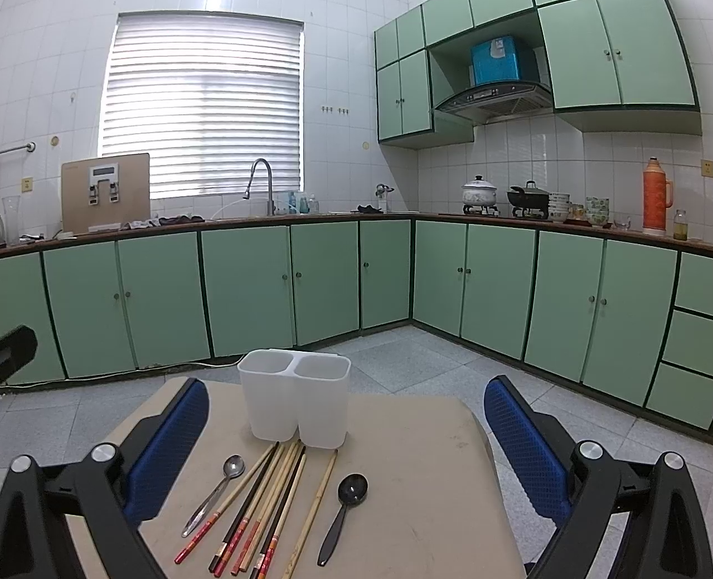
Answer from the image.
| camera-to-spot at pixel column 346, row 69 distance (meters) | 2.3 |
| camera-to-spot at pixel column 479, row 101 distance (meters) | 1.7 |
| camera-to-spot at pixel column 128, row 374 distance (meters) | 1.5 |
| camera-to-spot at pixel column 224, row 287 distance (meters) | 1.7 |
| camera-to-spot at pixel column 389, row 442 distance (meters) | 0.5 |
